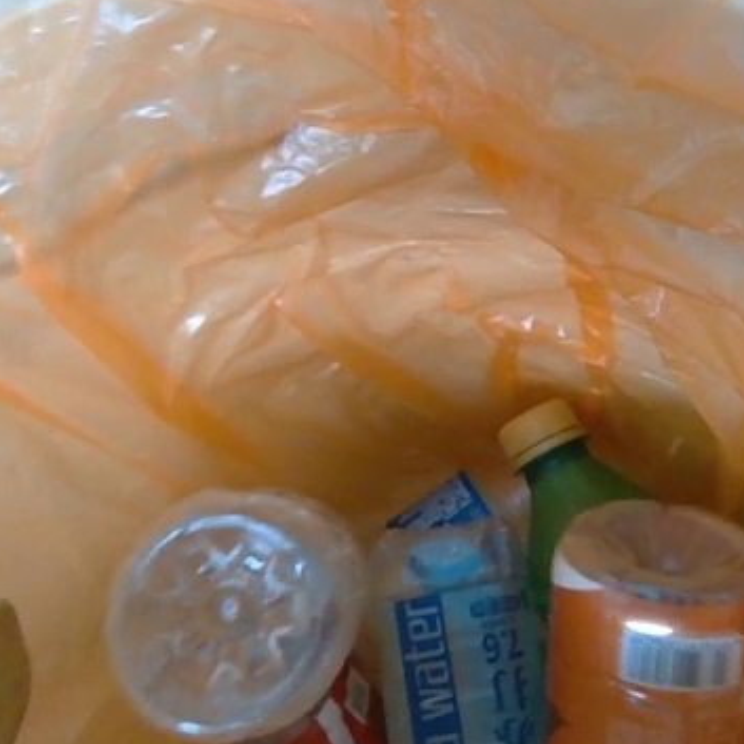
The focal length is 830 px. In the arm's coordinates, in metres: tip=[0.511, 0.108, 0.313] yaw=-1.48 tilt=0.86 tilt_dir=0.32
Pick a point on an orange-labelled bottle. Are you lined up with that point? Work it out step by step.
Orange-labelled bottle: at (658, 683)
Spot straight below the gripper: (571, 647)
Error right in the image ≈ 0.021 m
Error up in the image ≈ -0.009 m
Image right, in the arm's axes = (cos(yaw), sin(yaw)) = (cos(-1.48), sin(-1.48)) = (0.091, -0.996)
Image up, in the arm's axes = (-sin(yaw), cos(yaw)) = (0.996, 0.091)
Move = error right × image right + error up × image up = 0.021 × (0.091, -0.996) + (-0.009) × (0.996, 0.091) = (-0.007, -0.022) m
New position = tip + move = (0.511, 0.108) + (-0.007, -0.022) = (0.504, 0.086) m
Length of the move = √((-0.007)² + (-0.022)²) = 0.023 m
Lined up (within 0.02 m)? 0.023 ≥ 0.02, so no
